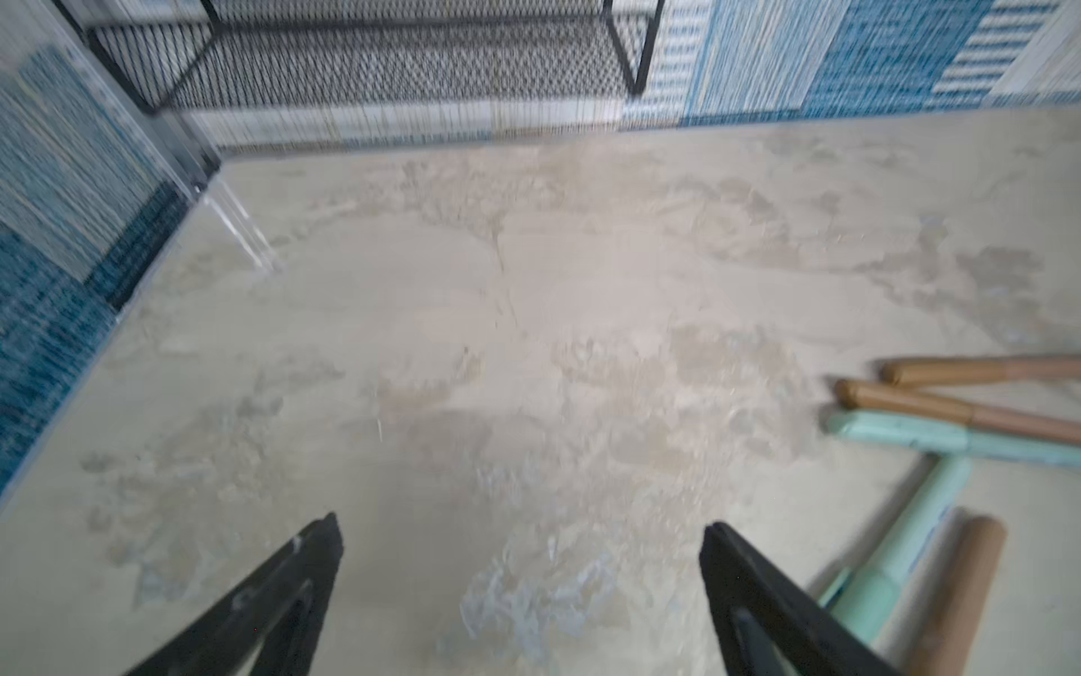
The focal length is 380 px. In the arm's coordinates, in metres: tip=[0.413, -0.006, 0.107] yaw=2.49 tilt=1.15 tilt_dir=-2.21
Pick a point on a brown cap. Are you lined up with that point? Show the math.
Brown cap: pixel (901, 397)
Where the gripper would land if it went straight down: (522, 593)
Error right in the image ≈ 0.200 m
Error up in the image ≈ 0.076 m
Image right, in the arm's axes = (cos(yaw), sin(yaw)) = (cos(2.49), sin(2.49)) = (-0.795, 0.606)
Image up, in the arm's axes = (-sin(yaw), cos(yaw)) = (-0.606, -0.795)
Move = error right · image right + error up · image up = 0.200 · (-0.795, 0.606) + 0.076 · (-0.606, -0.795) = (-0.205, 0.061) m
Target = tip + move = (0.413, -0.006) + (-0.205, 0.061) = (0.208, 0.055) m
Distance to move = √((-0.205)² + 0.061²) = 0.214 m
Lined up (within 0.02 m)? 0.214 ≥ 0.02, so no
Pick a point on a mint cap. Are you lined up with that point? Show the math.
Mint cap: pixel (896, 430)
Where the gripper would land if it went straight down: (522, 593)
Error right in the image ≈ 0.186 m
Error up in the image ≈ 0.059 m
Image right, in the arm's axes = (cos(yaw), sin(yaw)) = (cos(2.49), sin(2.49)) = (-0.795, 0.606)
Image up, in the arm's axes = (-sin(yaw), cos(yaw)) = (-0.606, -0.795)
Move = error right · image right + error up · image up = 0.186 · (-0.795, 0.606) + 0.059 · (-0.606, -0.795) = (-0.184, 0.066) m
Target = tip + move = (0.413, -0.006) + (-0.184, 0.066) = (0.229, 0.060) m
Distance to move = √((-0.184)² + 0.066²) = 0.195 m
Lined up (within 0.02 m)? 0.195 ≥ 0.02, so no
